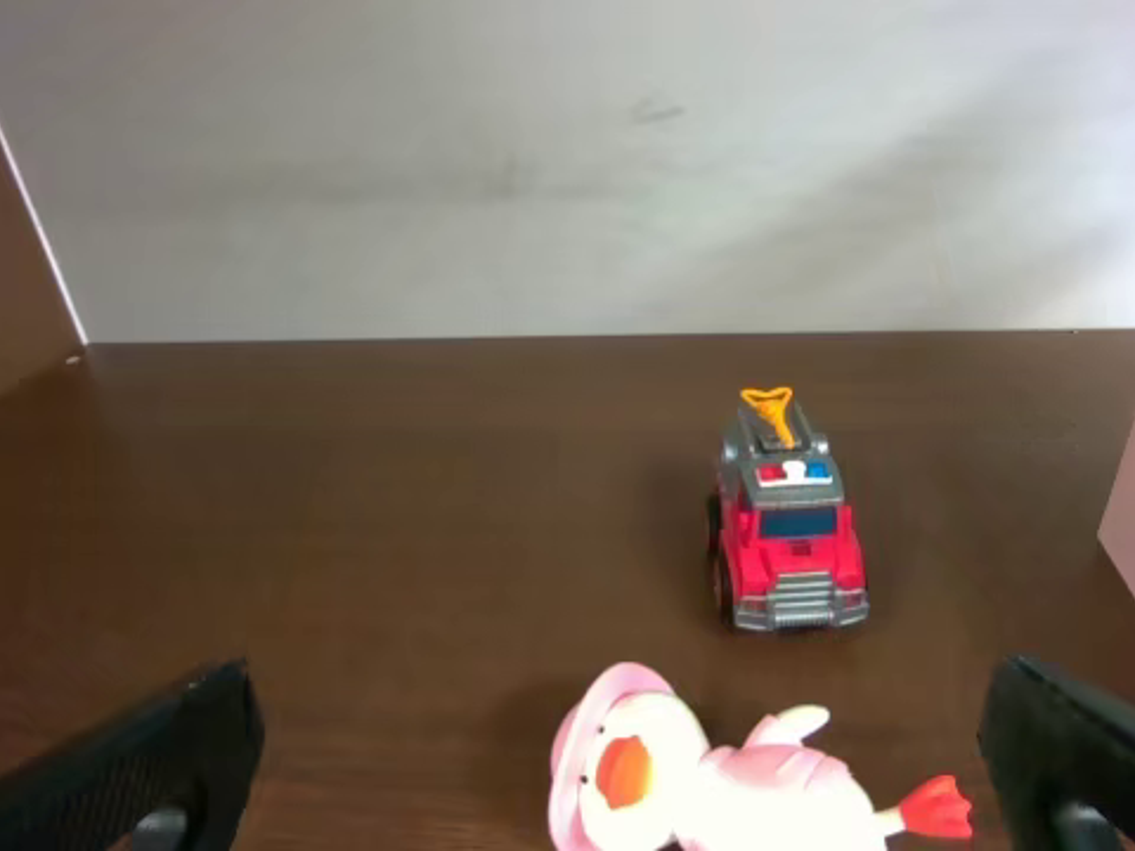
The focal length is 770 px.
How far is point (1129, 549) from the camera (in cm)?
34.7
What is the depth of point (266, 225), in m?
0.620
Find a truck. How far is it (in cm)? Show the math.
Pixel: (783, 547)
Edges: (767, 390), (794, 628)
Apparent size = √((794 − 767)² + (628 − 390)²) = 240 px
True size ≈ 11.1 cm
Distance = focal length × true size / apparent size = 770 × 11.1 / 240 = 35.6 cm
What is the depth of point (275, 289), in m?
0.648
